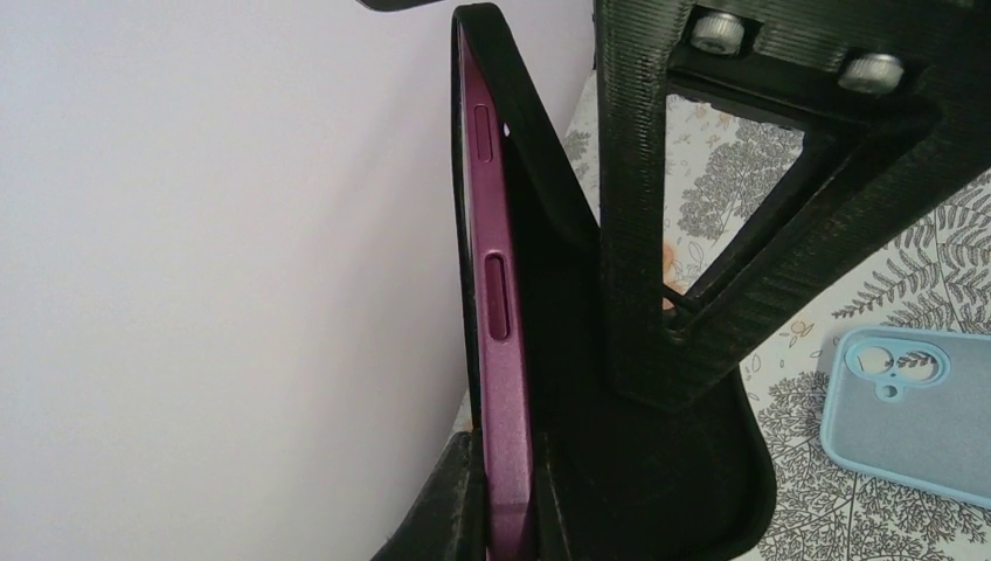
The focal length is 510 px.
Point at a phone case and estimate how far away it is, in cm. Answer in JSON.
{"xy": [906, 415], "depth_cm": 24.4}
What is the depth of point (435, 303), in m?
0.447
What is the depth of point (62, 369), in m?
0.263
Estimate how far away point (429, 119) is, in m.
0.445
